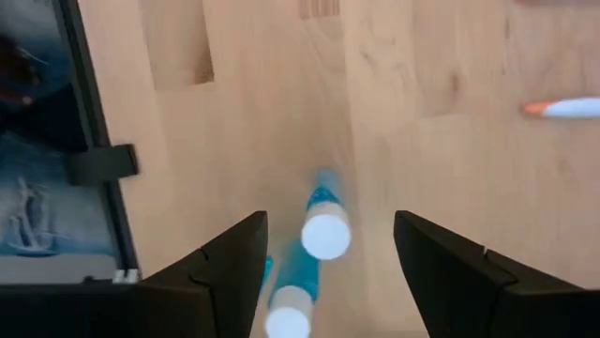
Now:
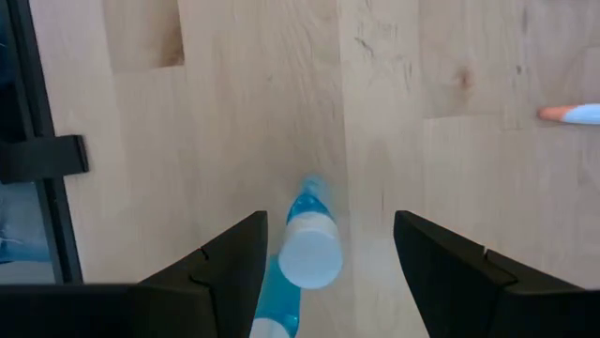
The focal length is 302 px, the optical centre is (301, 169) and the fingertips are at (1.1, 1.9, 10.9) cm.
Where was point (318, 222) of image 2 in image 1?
[331, 210]
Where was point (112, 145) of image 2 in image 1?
[157, 151]
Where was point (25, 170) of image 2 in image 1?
[86, 175]
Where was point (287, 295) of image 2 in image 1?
[307, 266]
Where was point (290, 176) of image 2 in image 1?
[308, 171]
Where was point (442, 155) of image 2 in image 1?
[438, 149]
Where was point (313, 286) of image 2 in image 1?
[330, 258]
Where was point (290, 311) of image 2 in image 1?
[311, 278]
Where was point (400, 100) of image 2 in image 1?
[399, 103]
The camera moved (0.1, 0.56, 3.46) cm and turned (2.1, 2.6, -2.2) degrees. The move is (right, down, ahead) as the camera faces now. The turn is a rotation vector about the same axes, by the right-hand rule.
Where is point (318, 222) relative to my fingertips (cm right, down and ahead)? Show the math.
Same point in image 1: (331, 210)
Lens distortion: small
Corrected for the turn = (331, 210) rotated by (-2.1, -2.6, 2.2) degrees = (316, 222)
Parallax in x = 316 − 318 = -2 px, too small to triangulate
Estimated depth ≈ 11.7 cm
Right of the camera = (x − centre x) × depth ÷ focal length = (318 − 301) × 11.7 ÷ 302 = 0.7 cm
Down from the camera = (y − centre y) × depth ÷ focal length = (222 − 169) × 11.7 ÷ 302 = 2.1 cm
Offset = (right, down, depth) − fingertips = (0.7, 2.1, 11.7) − (1.1, 1.9, 10.9) = (-0.4, 0.2, 0.8) cm
Between the fingers? maybe
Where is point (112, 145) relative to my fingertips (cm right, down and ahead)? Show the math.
Same point in image 1: (157, 151)
Lens distortion: small
Corrected for the turn = (157, 151) rotated by (-2.1, -2.6, 2.2) degrees = (141, 156)
Parallax in x = 141 − 112 = 29 px
Pixels from centre = 141 − 301 = -160 px
Depth = (focal length × move right − pixels from centre × move ahead) ÷ parallax = (302 × 0.1 − (-160) × 3.46) ÷ 29 = (30.2 − (-553.6)) ÷ 29 = 583.8 ÷ 29 = 20.1 cm
Right of the camera ≈ -12.8 cm
Down from the camera ≈ -1.6 cm
Offset = (right, down, depth) − fingertips = (-12.8, -1.6, 20.1) − (1.1, 1.9, 10.9) = (-13.9, -3.5, 9.2) cm
Between the fingers? no
